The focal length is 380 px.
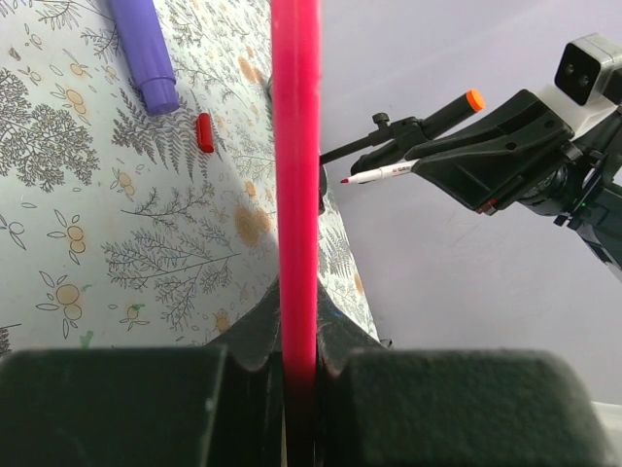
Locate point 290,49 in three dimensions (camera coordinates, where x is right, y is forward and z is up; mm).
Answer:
(-2, 51, 25)

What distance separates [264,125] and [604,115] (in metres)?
0.381

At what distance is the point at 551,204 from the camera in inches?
15.18

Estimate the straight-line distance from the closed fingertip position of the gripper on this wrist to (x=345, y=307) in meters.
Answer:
0.472

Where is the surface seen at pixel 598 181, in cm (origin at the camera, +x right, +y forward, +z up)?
(28.8, 36.7, 5.4)

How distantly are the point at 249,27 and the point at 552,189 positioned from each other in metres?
0.495

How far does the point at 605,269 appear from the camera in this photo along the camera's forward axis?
630 mm

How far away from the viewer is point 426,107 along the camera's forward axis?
73.0 centimetres

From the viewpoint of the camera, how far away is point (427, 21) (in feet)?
2.385

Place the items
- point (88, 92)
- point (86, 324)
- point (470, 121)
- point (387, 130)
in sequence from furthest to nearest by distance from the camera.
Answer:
point (470, 121), point (387, 130), point (88, 92), point (86, 324)

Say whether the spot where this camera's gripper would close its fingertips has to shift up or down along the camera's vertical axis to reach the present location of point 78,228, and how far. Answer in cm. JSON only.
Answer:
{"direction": "up", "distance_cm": 2.3}

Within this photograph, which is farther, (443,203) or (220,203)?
(443,203)

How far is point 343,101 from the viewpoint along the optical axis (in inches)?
31.15

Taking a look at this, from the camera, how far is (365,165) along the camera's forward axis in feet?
2.168

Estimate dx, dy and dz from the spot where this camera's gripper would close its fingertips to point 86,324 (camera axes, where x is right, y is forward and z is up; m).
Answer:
(-0.117, 0.057, -0.030)

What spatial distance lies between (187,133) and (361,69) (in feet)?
1.771

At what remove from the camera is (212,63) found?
445mm

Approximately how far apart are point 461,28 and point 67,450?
848 millimetres

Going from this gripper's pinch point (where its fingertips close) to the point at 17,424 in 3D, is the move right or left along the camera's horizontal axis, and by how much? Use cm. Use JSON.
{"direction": "left", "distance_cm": 2.2}

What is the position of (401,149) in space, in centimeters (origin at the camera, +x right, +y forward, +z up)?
(15.8, 61.0, 14.0)

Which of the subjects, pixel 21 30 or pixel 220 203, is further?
pixel 220 203

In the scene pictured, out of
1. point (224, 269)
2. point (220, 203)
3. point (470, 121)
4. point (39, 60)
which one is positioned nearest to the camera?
point (39, 60)

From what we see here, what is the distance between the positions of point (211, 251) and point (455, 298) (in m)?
0.545

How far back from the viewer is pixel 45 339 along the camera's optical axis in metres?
0.185

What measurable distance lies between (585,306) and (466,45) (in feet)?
1.679

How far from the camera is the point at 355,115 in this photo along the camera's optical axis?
2.565ft
